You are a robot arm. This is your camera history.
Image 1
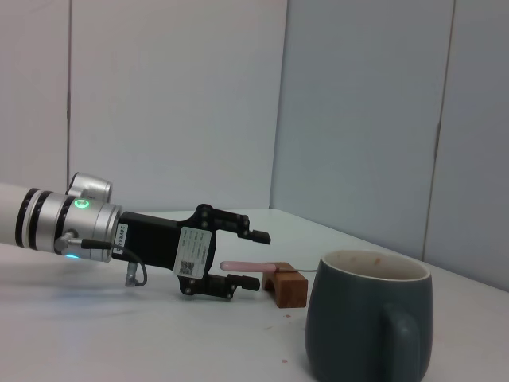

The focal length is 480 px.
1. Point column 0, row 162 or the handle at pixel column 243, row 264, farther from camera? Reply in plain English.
That would be point column 0, row 162.
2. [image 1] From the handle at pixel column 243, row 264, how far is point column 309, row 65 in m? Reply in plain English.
I get 0.538m.
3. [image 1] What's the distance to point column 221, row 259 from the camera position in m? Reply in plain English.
About 0.631m from the camera.
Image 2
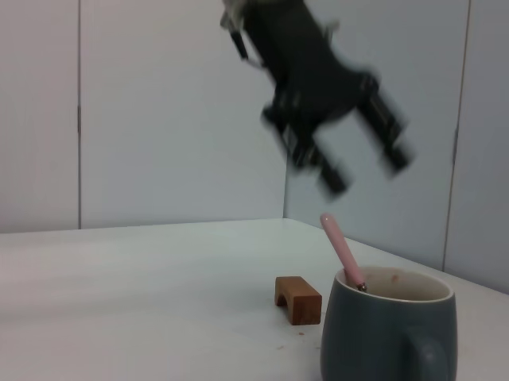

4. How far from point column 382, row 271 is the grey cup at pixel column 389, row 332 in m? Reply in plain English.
It comes to 0.076m.
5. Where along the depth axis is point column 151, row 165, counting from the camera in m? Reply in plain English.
0.875m, roughly.
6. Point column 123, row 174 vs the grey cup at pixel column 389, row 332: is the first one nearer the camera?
No
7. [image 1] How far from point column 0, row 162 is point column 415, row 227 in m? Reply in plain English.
Roughly 0.664m.
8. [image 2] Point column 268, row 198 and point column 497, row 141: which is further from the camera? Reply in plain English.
It would be point column 268, row 198.
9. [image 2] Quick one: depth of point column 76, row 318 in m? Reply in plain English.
Maybe 0.453m.
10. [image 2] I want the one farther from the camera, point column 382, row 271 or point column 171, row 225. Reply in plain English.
The more distant is point column 171, row 225.
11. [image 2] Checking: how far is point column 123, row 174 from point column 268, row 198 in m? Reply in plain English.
Approximately 0.295m.
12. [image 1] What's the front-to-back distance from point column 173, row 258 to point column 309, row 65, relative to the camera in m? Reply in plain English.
I'd say 0.451m.
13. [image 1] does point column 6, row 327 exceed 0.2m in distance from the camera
Yes
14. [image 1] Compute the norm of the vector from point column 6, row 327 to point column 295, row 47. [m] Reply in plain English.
roughly 0.730m
